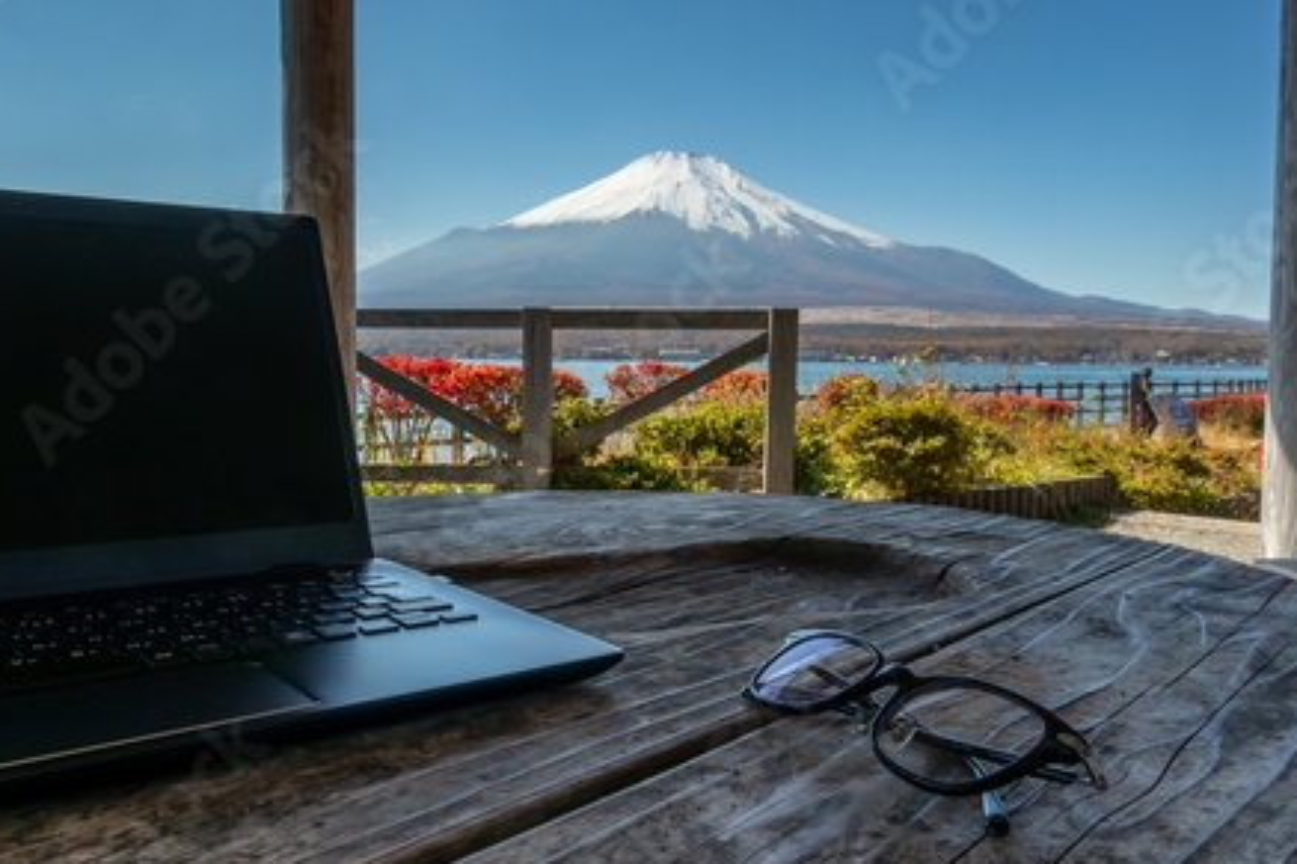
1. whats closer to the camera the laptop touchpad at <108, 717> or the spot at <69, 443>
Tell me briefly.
Should be the laptop touchpad at <108, 717>.
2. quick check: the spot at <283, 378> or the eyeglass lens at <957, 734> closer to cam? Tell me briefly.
The eyeglass lens at <957, 734>, I think.
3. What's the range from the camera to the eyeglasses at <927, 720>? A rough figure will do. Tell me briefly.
I'd estimate 14 inches.
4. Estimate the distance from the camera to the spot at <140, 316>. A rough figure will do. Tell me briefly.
Depth: 16 inches.
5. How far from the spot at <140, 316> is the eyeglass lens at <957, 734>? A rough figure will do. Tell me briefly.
The distance is about 13 inches.
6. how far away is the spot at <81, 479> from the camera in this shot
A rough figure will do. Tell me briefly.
Looks like 16 inches.
